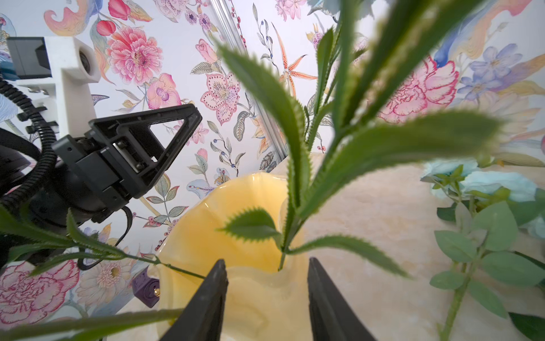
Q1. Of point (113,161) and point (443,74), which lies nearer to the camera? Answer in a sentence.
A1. When point (113,161) and point (443,74) are compared by distance to the camera, the closer is point (113,161).

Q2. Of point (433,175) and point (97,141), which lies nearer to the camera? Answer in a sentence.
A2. When point (433,175) and point (97,141) are compared by distance to the camera, the closer is point (97,141).

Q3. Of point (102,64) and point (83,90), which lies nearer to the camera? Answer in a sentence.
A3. When point (102,64) and point (83,90) are compared by distance to the camera, the closer is point (83,90).

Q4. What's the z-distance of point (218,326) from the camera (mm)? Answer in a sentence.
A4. The distance from the camera to point (218,326) comes out to 82 millimetres.

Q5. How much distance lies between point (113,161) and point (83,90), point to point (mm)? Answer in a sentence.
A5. Measured point to point, point (113,161) and point (83,90) are 85 millimetres apart.

